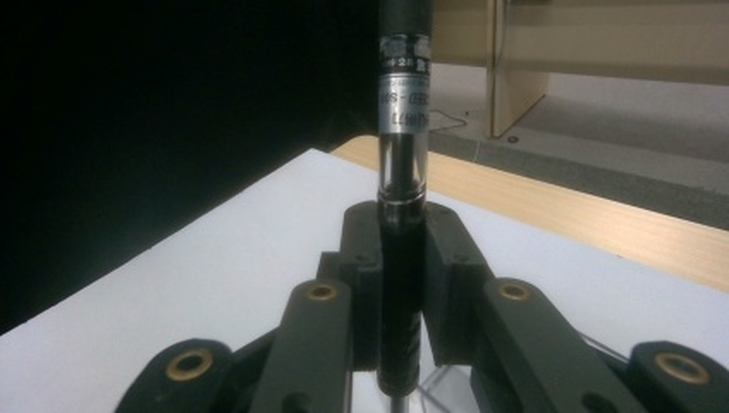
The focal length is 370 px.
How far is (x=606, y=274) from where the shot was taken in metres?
0.290

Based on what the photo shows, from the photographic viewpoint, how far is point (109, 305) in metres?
0.355

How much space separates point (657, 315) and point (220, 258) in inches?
14.68

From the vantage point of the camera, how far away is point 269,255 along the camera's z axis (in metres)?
0.373

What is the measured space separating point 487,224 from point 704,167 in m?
1.495

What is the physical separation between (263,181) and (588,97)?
2.016 m

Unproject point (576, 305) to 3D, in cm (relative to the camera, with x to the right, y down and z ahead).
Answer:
(15.8, 7.2, 27.4)

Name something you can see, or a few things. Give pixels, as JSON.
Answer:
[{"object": "black pen", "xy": [404, 129]}]

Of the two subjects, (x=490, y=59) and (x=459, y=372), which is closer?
(x=459, y=372)

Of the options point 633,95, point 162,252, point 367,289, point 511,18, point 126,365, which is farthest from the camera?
point 633,95

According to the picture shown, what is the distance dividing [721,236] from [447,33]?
60.95 inches

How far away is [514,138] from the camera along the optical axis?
5.724ft

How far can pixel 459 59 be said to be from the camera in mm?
1686

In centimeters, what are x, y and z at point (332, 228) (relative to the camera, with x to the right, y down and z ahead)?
(-3.2, 2.1, 39.1)

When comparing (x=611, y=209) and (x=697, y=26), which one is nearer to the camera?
(x=611, y=209)

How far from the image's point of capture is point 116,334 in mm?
324

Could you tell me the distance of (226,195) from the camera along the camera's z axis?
0.547 meters

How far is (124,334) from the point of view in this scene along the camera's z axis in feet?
1.059
